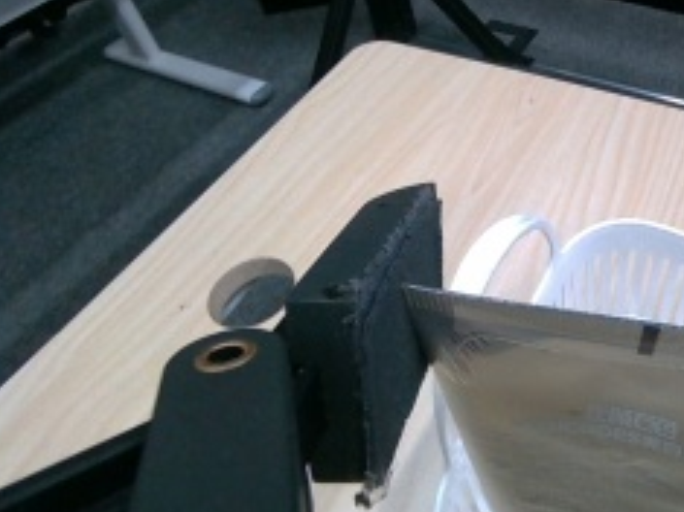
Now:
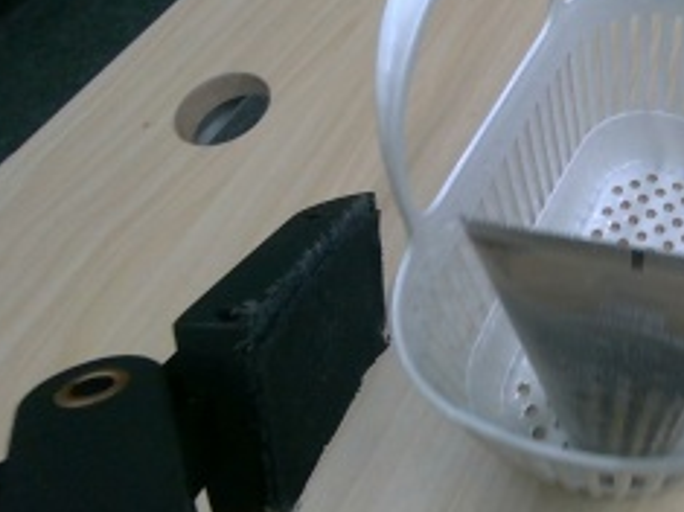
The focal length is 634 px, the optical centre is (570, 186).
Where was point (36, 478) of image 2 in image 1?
on the gripper
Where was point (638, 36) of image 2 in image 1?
[617, 264]
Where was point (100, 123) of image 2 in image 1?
[139, 304]
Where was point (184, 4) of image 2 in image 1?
[218, 189]
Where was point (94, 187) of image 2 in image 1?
[133, 367]
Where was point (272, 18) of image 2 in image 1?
[296, 206]
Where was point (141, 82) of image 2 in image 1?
[177, 265]
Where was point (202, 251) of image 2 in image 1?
hidden
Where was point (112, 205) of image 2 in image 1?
[149, 385]
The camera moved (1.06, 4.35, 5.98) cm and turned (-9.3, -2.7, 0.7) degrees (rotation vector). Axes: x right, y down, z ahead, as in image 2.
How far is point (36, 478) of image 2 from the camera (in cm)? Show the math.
Same point in image 1: it moves with the camera, so can't triangulate
Depth by eye ≈ 5.0 cm
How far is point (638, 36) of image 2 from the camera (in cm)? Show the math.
Same point in image 1: (617, 264)
Lens distortion: small
Without the rotation = (617, 264) rotated by (9.3, 2.7, -0.7) degrees = (647, 160)
Parallax in y = 160 - 36 = 124 px
Pixels from centre = 160 - 186 = -26 px
Depth = (focal length * move down - pixels from centre * move ahead) / parallax = (634 * 4.35 - (-26) * 5.98) / 124 = (2757.9 - (-155.48)) / 124 = 2913.38 / 124 = 23.5 cm
